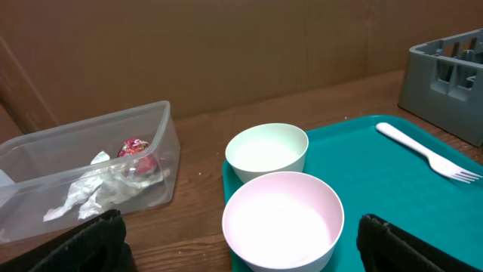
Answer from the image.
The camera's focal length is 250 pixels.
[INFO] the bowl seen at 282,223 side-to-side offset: 4.6 centimeters to the right
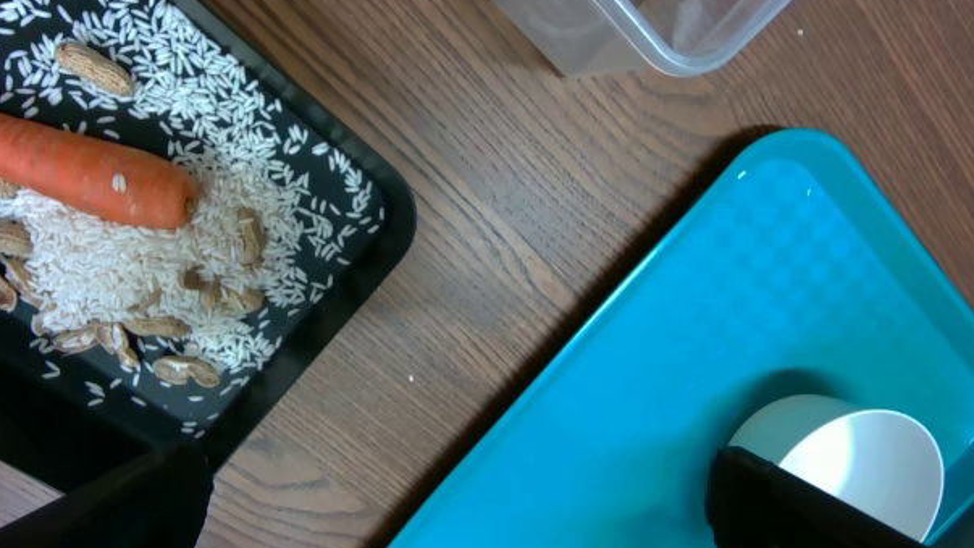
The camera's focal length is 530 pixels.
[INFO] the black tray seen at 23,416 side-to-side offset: 18.7 centimeters to the left
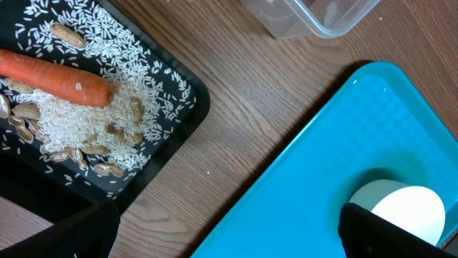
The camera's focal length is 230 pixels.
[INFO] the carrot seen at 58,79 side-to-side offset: 14.6 centimeters to the left
